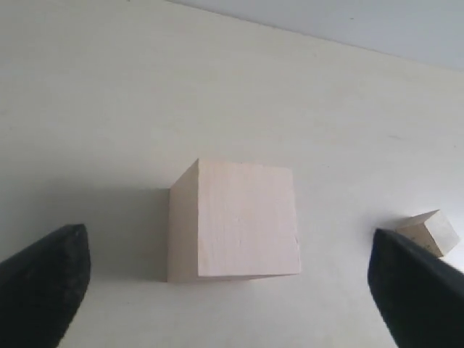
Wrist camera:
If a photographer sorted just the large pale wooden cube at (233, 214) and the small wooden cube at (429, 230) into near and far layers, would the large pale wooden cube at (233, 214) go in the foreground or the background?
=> the foreground
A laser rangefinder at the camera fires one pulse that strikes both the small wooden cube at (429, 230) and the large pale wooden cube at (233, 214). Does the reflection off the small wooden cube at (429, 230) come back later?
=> yes
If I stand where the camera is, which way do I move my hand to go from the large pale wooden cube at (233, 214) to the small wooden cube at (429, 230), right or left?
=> right
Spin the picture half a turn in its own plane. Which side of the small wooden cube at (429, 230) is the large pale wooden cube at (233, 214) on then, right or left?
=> right
